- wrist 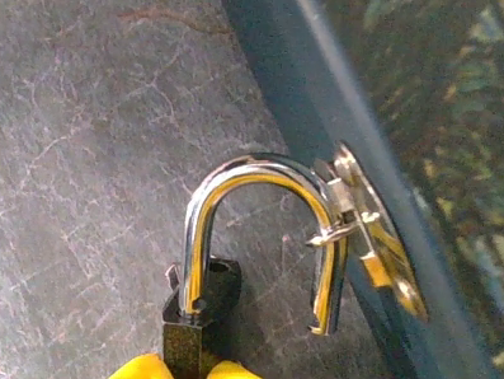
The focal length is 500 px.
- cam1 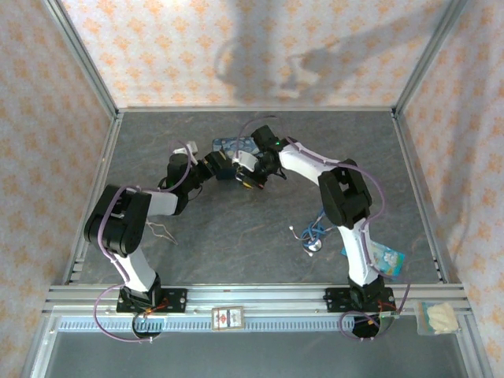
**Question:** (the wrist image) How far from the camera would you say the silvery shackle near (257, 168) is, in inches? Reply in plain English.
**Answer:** The silvery shackle near (257, 168) sits 3.2in from the camera.

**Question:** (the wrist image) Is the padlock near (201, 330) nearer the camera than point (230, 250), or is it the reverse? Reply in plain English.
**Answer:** Looking at the padlock near (201, 330) and point (230, 250), the camera sits closer to the padlock near (201, 330).

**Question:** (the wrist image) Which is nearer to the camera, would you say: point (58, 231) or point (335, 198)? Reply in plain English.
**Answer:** Looking at point (58, 231) and point (335, 198), what sits nearer the lens is point (335, 198).

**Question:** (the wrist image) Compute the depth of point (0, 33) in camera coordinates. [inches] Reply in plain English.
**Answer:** Seen from the camera, point (0, 33) lies at a depth of 5.2in.

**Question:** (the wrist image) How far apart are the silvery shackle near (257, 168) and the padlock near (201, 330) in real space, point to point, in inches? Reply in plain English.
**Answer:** The direct distance between the silvery shackle near (257, 168) and the padlock near (201, 330) works out to 1.1in.

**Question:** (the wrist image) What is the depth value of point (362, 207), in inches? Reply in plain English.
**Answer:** The distance between the lens and point (362, 207) is 2.7in.

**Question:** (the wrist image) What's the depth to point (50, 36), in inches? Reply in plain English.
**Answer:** The depth at point (50, 36) is 5.2in.

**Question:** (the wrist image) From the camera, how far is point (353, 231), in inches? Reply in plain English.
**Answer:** The distance from the camera to point (353, 231) comes out to 3.0in.

